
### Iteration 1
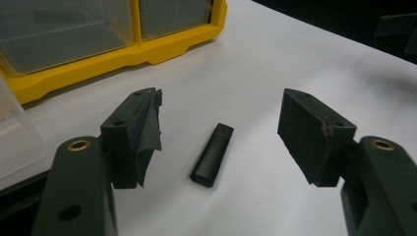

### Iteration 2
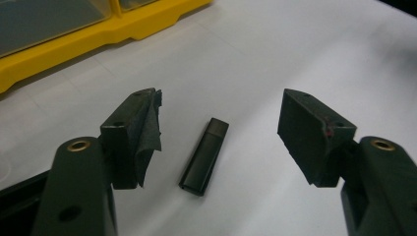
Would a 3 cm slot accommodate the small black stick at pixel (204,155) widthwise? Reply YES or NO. YES
